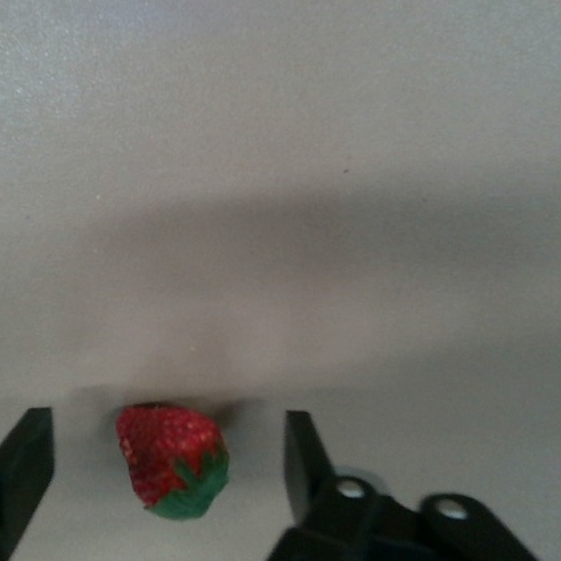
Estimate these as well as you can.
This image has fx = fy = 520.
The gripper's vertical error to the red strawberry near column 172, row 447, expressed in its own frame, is 0.3 cm down.
